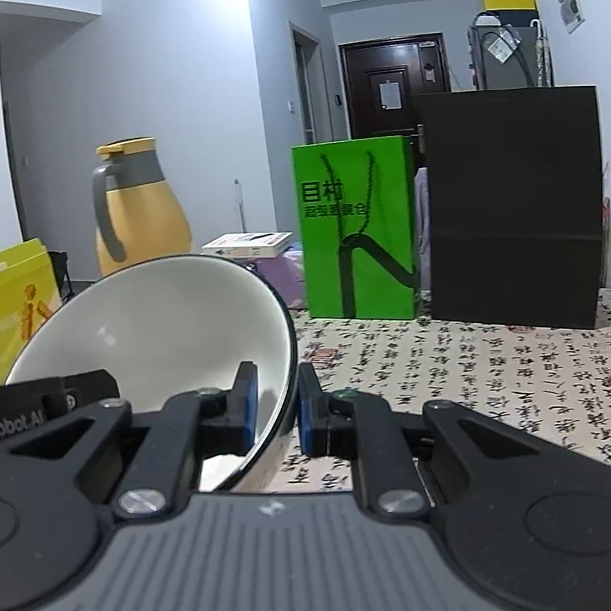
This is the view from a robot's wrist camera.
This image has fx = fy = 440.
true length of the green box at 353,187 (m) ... 0.28
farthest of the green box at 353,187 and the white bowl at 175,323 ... green box
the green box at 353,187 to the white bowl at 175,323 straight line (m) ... 0.52
